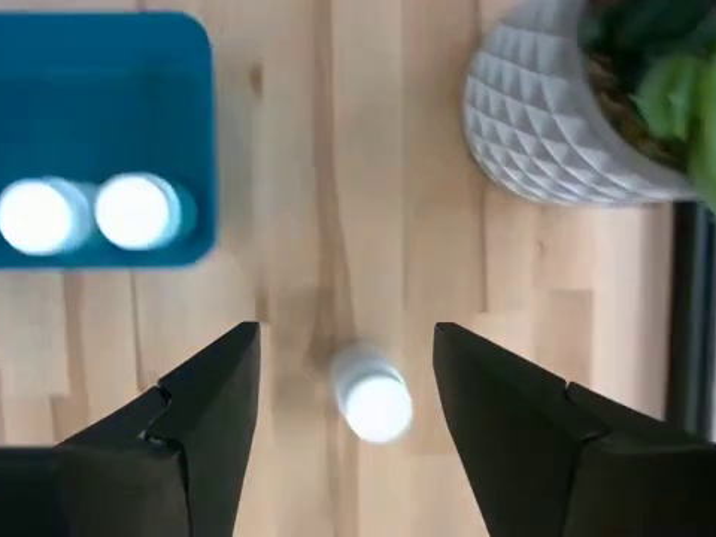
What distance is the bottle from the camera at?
Approximately 10.1 inches.
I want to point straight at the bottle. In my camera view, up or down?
Down in the wrist-cam view.
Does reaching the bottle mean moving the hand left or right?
Looks like right.
